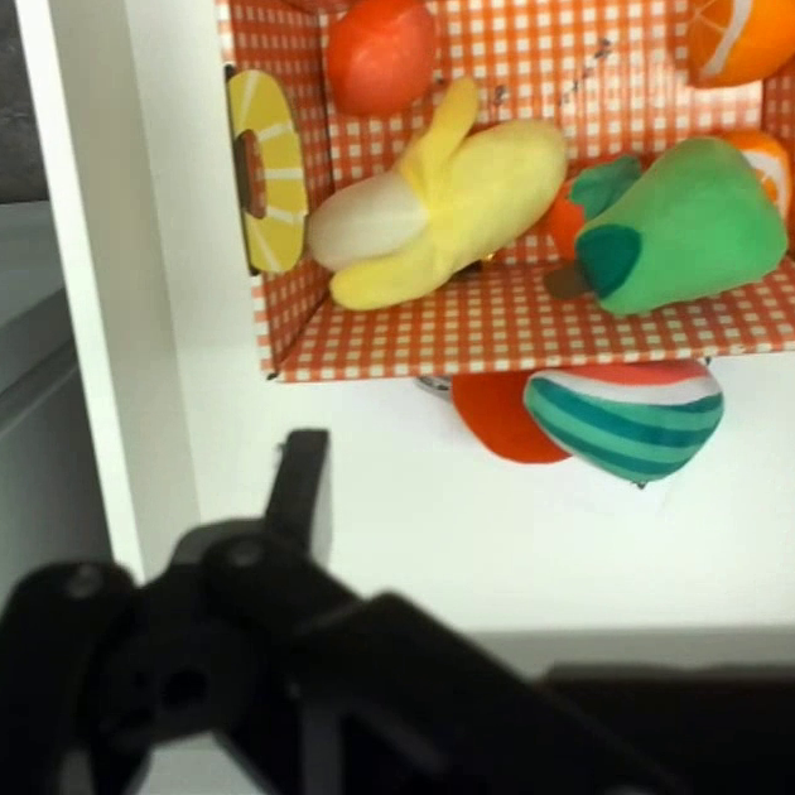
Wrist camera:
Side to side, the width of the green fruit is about 7.7 cm.
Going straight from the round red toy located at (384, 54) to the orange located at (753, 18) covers 15.7 cm.
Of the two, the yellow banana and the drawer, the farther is the drawer.
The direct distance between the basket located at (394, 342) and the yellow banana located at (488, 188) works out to 8.0 cm.
